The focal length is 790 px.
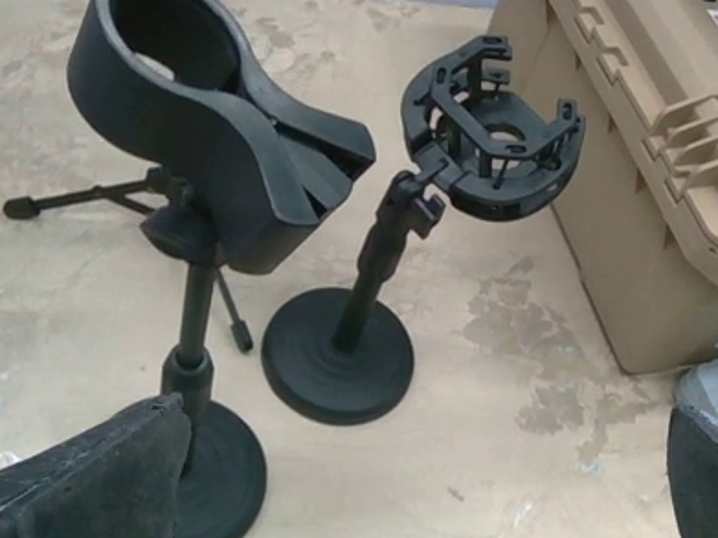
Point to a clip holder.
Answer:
(202, 134)

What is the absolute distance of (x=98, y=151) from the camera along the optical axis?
0.65 m

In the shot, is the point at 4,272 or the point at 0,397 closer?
the point at 0,397

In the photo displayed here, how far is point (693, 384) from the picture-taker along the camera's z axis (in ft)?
1.96

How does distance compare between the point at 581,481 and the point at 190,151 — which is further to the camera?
the point at 581,481

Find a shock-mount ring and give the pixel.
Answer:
(494,142)

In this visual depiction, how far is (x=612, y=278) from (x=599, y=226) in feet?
0.15

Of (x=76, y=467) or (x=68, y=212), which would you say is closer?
(x=76, y=467)

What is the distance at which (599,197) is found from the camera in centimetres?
63.4

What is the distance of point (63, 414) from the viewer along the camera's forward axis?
0.52 metres

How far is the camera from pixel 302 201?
0.810ft

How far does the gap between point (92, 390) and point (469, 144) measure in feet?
0.94

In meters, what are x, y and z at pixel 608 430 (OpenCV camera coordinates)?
(0.195, 0.126, 0.594)

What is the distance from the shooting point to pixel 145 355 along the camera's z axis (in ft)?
1.81

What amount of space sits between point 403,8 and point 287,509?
0.58 meters

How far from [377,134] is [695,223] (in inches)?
13.00

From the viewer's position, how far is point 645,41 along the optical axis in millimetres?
567

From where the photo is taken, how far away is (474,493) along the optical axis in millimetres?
540

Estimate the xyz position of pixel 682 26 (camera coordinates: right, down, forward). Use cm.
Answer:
(24.2, -18.2, 56.5)
